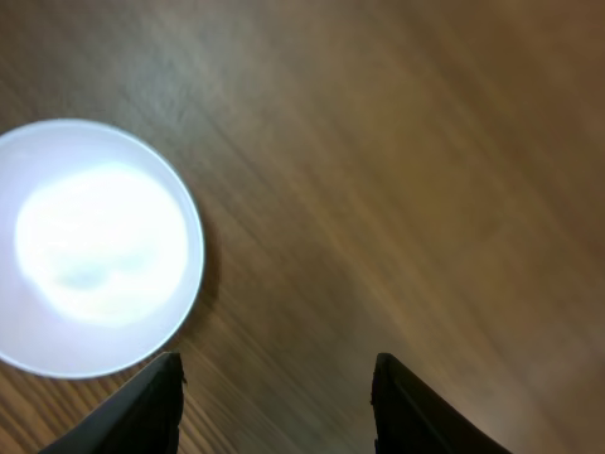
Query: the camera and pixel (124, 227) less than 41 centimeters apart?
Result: Yes.
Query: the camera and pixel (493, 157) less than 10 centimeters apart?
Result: No.
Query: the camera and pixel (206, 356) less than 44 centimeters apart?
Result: Yes.
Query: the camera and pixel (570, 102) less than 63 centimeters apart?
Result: Yes.
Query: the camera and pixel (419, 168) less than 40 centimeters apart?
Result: Yes.
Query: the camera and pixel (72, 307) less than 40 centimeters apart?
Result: Yes.
